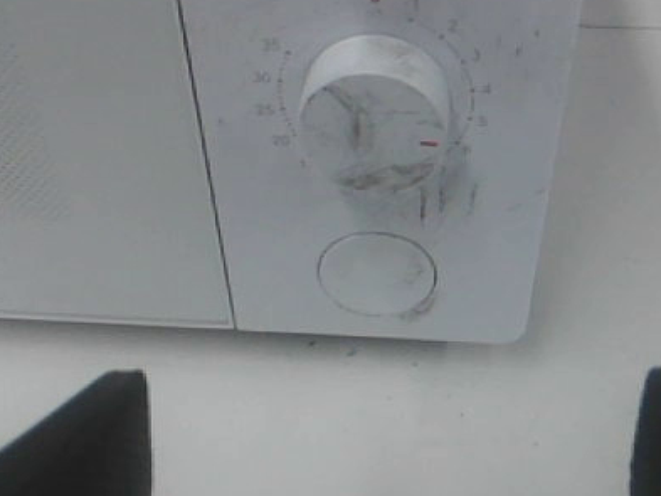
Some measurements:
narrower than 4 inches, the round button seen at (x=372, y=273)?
Yes.
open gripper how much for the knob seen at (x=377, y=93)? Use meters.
0.035 meters.
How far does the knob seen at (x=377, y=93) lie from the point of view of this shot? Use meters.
0.191 meters.
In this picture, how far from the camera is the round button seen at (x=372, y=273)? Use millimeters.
253 millimeters.
